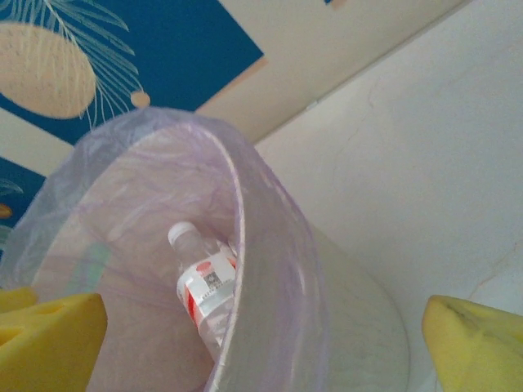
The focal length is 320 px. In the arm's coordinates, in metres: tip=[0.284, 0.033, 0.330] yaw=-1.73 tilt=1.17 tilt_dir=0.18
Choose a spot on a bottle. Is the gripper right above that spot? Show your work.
Bottle: pixel (206, 271)
Where the gripper would land: (466, 379)
Gap right in the picture ≈ -0.145 m
Gap up in the picture ≈ 0.075 m
Picture right, in the arm's axes = (cos(yaw), sin(yaw)) = (cos(-1.73), sin(-1.73)) = (-0.159, -0.987)
Picture up, in the arm's axes = (-sin(yaw), cos(yaw)) = (0.987, -0.159)
Move = gap right · picture right + gap up · picture up = -0.145 · (-0.159, -0.987) + 0.075 · (0.987, -0.159) = (0.097, 0.131) m
Goal = tip + move = (0.284, 0.033) + (0.097, 0.131) = (0.381, 0.164) m
Distance to move = √(0.097² + 0.131²) = 0.163 m
Lined up (within 0.02 m)? 0.163 ≥ 0.02, so no
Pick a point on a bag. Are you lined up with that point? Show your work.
Bag: pixel (155, 167)
Where the gripper would land: (466, 379)
Gap right in the picture ≈ -0.159 m
Gap up in the picture ≈ 0.158 m
Picture right, in the arm's axes = (cos(yaw), sin(yaw)) = (cos(-1.73), sin(-1.73)) = (-0.159, -0.987)
Picture up, in the arm's axes = (-sin(yaw), cos(yaw)) = (0.987, -0.159)
Move = gap right · picture right + gap up · picture up = -0.159 · (-0.159, -0.987) + 0.158 · (0.987, -0.159) = (0.181, 0.132) m
Goal = tip + move = (0.284, 0.033) + (0.181, 0.132) = (0.465, 0.165) m
Distance to move = √(0.181² + 0.132²) = 0.224 m
Lined up (within 0.02 m)? 0.224 ≥ 0.02, so no
